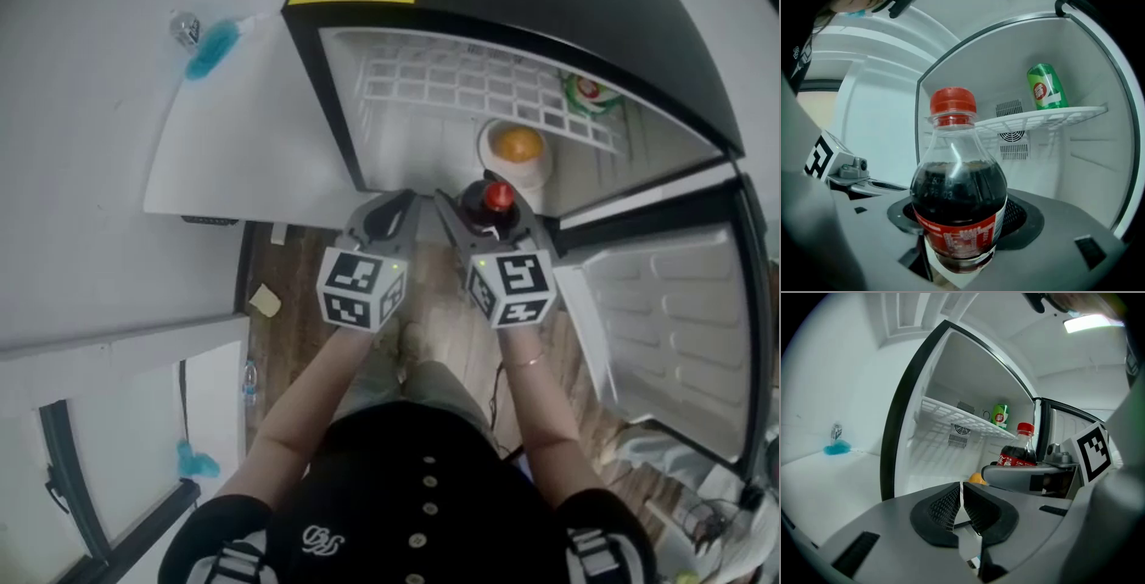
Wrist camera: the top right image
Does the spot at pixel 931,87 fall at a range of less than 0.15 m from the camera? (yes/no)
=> no
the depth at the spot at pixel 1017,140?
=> 0.244 m
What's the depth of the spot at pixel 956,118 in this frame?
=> 0.088 m
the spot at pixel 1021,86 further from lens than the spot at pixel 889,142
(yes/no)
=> no
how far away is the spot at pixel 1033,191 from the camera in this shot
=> 0.214 m
